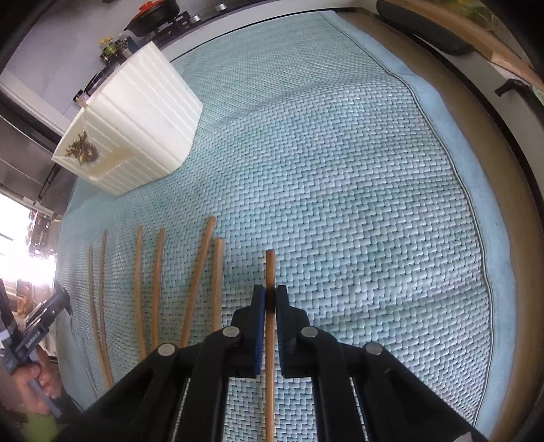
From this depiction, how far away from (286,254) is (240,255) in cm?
3.5

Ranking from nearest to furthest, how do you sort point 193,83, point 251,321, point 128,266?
point 251,321 < point 128,266 < point 193,83

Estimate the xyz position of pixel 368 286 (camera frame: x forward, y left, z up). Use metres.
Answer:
(0.118, -0.062, -0.032)

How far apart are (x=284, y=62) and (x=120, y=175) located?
10.38 inches

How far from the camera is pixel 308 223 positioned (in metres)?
0.144

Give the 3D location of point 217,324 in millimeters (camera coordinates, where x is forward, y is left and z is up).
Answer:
(142, 38, -66)

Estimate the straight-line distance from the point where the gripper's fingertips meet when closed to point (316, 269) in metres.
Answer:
0.033

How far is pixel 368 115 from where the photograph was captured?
0.499 ft

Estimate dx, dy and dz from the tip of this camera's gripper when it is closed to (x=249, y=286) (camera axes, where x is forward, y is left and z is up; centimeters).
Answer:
(1.4, 1.5, 0.1)

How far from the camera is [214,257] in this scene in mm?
157

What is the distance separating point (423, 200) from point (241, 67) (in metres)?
0.311

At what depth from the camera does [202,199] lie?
18.1 cm

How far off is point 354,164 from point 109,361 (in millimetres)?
343

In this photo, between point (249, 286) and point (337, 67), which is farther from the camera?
point (337, 67)

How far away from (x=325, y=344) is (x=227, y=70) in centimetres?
36.8

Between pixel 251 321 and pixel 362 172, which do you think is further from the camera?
pixel 362 172

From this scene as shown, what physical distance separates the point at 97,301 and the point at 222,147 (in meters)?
0.261

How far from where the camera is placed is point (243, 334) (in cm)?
7.1

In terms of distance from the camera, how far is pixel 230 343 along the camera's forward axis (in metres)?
0.064

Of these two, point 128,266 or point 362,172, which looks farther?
point 128,266

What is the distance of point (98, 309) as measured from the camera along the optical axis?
200 mm

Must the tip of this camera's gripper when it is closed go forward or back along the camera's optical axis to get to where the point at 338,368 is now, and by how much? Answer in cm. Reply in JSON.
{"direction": "back", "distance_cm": 7.8}

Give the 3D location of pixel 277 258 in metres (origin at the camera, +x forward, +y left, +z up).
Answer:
(0.144, -0.006, -0.016)

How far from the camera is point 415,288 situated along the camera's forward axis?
0.107m

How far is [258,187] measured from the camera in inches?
6.46

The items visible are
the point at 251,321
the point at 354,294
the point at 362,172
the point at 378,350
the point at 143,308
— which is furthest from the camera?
the point at 143,308

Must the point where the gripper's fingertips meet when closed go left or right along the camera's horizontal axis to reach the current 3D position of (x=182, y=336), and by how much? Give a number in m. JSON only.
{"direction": "left", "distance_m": 0.071}
